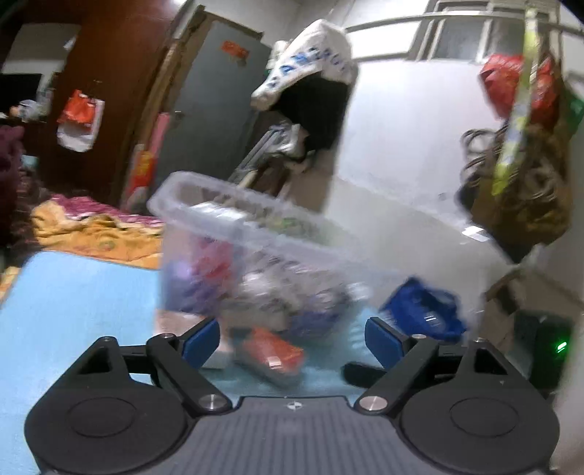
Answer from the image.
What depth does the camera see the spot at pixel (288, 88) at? Around 104.0 cm.
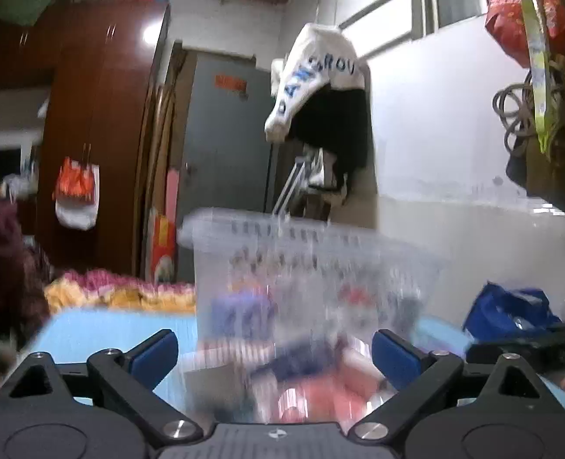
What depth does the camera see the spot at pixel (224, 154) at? Around 263.6 cm.
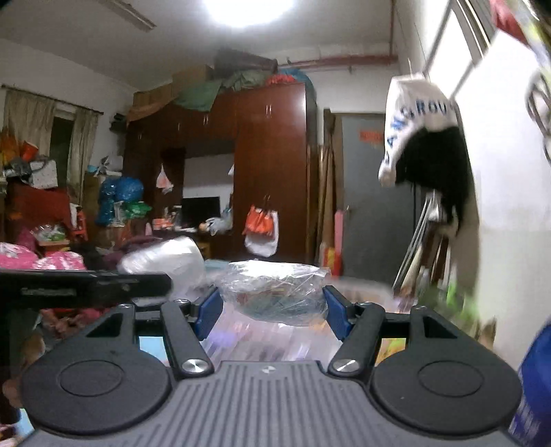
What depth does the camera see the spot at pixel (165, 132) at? Around 292.9 cm.
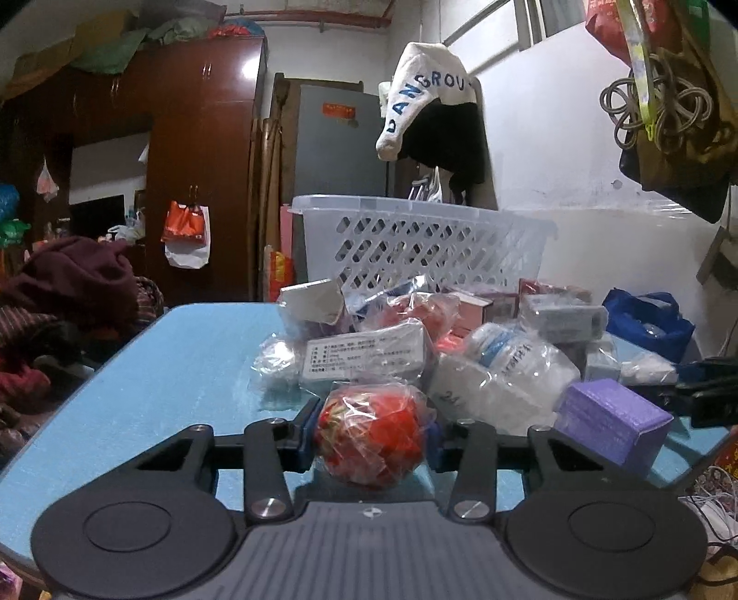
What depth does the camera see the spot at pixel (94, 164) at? Around 202.6 cm.
